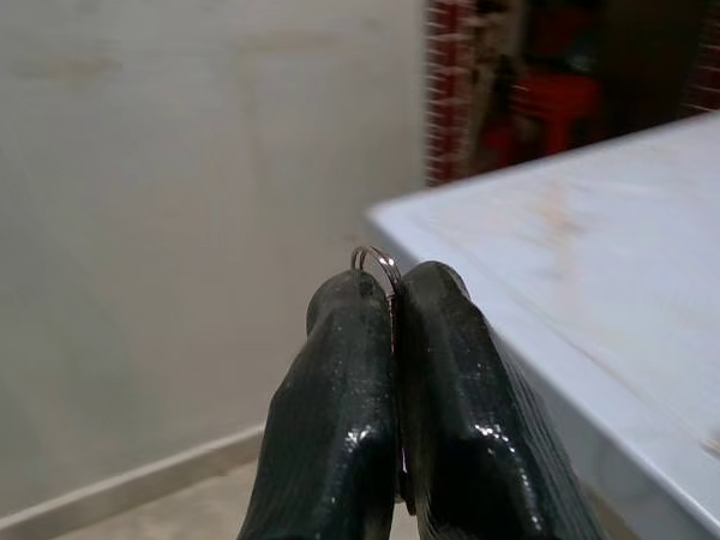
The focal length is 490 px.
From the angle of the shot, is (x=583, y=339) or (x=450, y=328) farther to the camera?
(x=583, y=339)

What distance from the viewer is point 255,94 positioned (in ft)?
2.480

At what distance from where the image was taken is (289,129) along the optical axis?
784 millimetres

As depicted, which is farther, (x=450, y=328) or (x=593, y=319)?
(x=593, y=319)

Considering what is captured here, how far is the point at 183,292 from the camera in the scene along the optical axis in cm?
81.6

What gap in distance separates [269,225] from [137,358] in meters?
0.319

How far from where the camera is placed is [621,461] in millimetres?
193

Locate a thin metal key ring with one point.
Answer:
(381, 263)

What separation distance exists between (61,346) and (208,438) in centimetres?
32.4

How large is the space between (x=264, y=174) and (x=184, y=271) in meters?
0.209

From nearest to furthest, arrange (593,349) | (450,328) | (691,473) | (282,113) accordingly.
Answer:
(450,328), (691,473), (593,349), (282,113)

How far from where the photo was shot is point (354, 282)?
8.6 cm

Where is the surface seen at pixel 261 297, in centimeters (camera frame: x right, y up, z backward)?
(-17.8, -4.7, -87.2)

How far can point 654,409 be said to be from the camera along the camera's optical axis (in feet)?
0.655

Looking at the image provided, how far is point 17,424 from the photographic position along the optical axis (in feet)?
2.610

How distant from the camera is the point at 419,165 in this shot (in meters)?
0.880

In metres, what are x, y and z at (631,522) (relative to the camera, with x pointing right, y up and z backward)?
(0.107, -0.100, -0.197)
